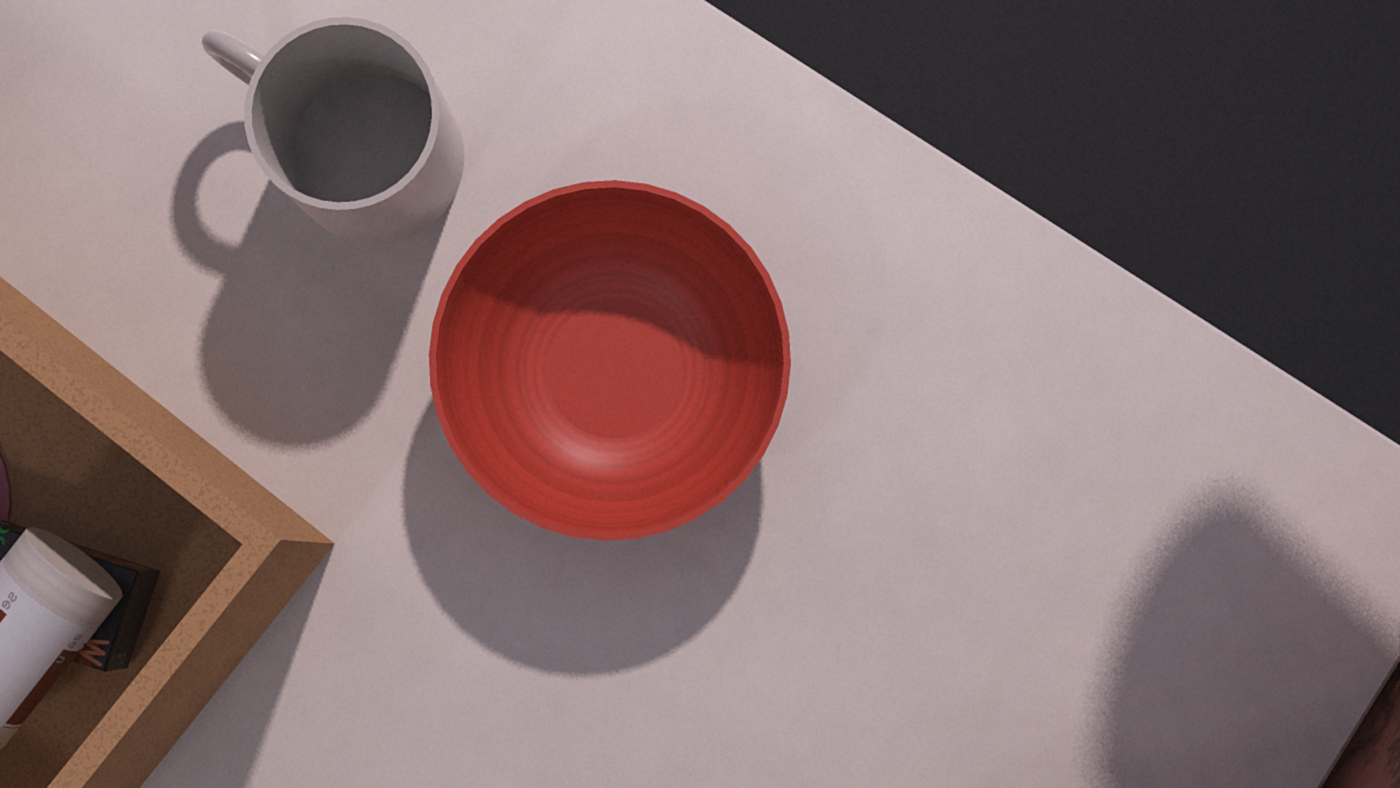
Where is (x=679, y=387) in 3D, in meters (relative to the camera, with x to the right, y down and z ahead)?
(-0.009, -0.003, 0.927)

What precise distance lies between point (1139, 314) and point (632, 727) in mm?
286

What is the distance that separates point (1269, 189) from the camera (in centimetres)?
186.6

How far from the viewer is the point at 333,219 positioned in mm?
875

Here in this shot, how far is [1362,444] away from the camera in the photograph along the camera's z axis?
92.9 cm

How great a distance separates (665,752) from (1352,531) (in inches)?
12.35

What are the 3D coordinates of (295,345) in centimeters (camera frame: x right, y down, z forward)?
(-17.7, -2.1, 93.3)

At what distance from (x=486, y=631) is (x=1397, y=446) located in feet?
1.330

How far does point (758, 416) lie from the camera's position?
2.940ft

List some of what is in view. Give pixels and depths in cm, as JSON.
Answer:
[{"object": "bowl", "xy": [609, 360], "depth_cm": 92.8}]

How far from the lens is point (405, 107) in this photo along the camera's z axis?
3.076 feet

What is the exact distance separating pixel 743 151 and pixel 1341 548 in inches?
12.33

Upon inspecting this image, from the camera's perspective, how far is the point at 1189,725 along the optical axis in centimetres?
91.9

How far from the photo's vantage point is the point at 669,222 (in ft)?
2.968

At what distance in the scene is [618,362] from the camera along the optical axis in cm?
92.8
